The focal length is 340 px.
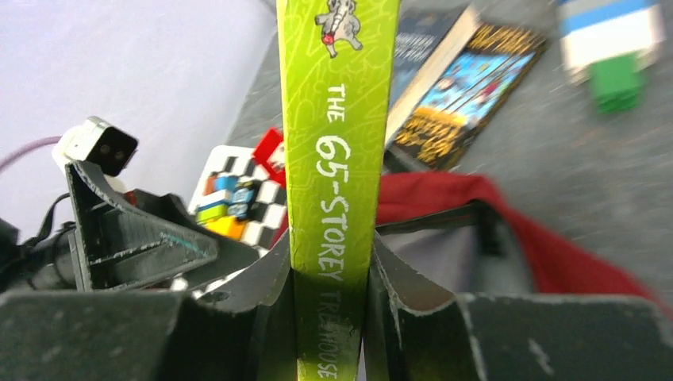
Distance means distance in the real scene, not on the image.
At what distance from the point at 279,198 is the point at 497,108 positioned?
0.341 m

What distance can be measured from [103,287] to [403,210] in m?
0.264

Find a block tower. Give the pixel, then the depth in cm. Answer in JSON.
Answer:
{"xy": [612, 40], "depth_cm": 31.5}

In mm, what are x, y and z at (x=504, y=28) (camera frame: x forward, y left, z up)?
(404, -201, 193)

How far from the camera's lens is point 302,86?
0.070 meters

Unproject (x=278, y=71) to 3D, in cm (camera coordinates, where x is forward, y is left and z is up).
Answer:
(70.7, 11.5, 24.9)

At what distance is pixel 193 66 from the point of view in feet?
2.392

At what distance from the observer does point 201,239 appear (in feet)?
0.768

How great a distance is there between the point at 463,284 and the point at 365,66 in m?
0.259

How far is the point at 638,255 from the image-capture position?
278mm

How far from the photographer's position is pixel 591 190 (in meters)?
0.313

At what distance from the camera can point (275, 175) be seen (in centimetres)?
56.7

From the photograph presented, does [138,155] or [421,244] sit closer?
[421,244]

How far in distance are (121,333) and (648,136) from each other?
0.408 metres

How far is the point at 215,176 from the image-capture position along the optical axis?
65.2cm

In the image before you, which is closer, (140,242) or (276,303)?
(276,303)

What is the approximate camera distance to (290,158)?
0.078 m

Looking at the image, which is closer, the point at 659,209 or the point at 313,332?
the point at 313,332
